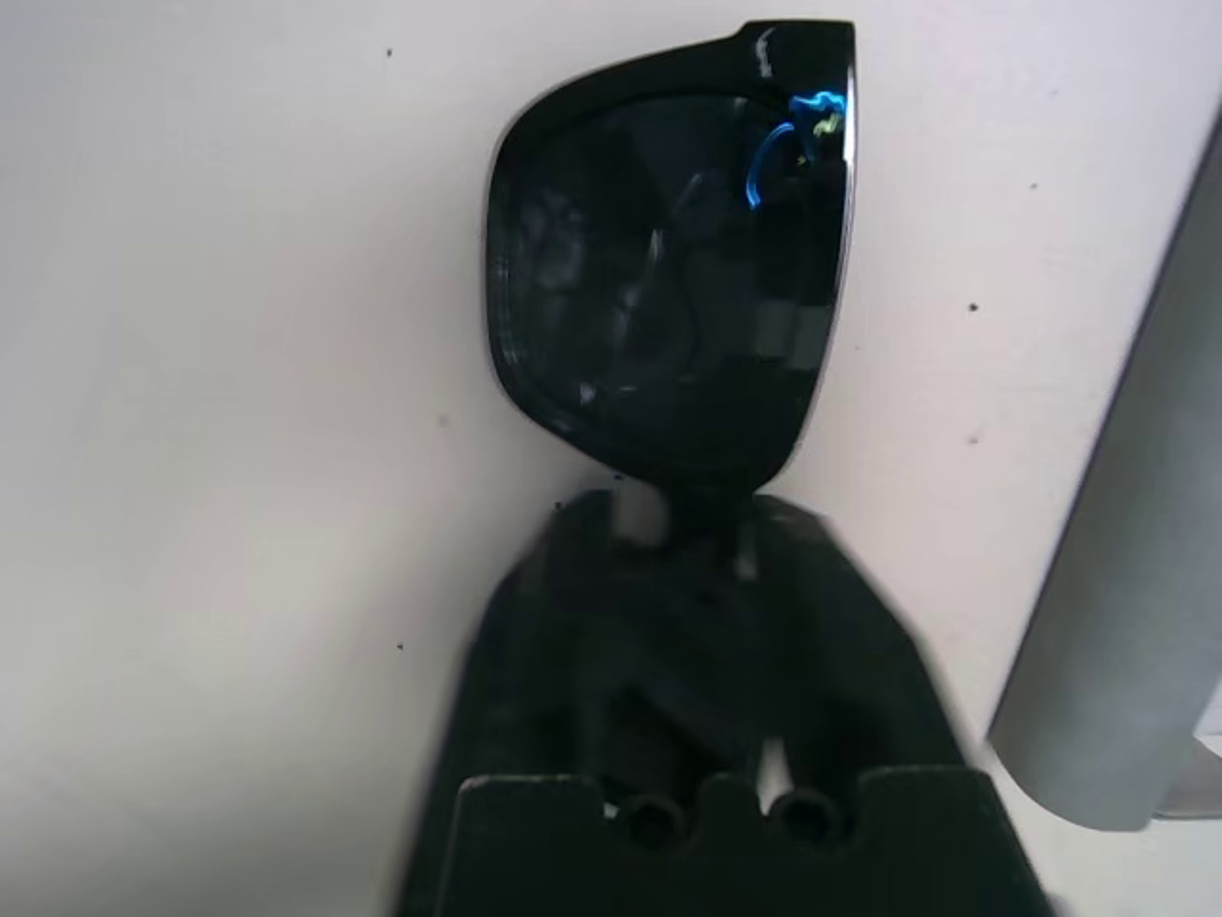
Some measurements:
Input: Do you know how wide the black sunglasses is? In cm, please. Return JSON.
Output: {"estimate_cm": 5.2}
